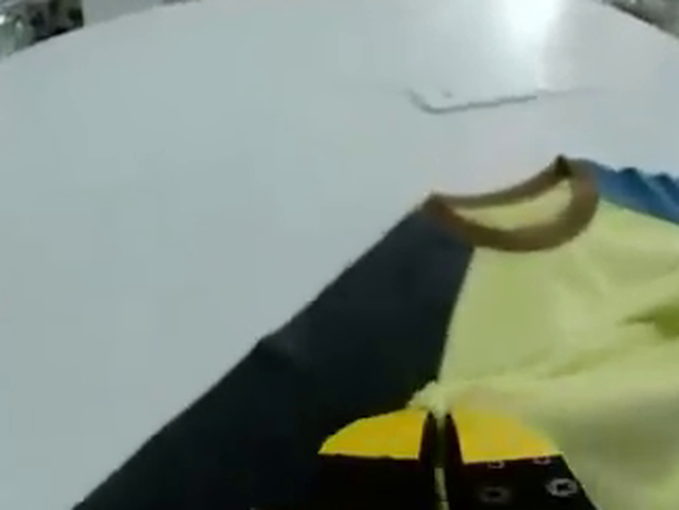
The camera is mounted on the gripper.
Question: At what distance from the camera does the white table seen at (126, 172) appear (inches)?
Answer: 13.1

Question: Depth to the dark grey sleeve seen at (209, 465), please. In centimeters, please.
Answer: 17.6

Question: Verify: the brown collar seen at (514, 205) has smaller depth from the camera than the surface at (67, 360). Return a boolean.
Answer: false

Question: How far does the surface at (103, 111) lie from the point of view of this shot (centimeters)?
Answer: 41.6

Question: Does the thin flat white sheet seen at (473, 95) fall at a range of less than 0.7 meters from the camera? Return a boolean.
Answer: true

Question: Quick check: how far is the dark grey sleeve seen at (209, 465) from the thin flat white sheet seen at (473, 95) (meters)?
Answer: 0.395

